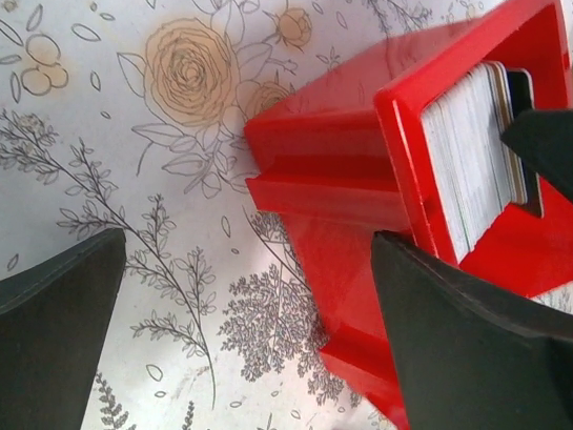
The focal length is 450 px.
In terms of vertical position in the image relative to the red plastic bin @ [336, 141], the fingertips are further down.
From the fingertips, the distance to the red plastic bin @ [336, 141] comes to 43 millimeters.
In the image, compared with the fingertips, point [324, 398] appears lower.
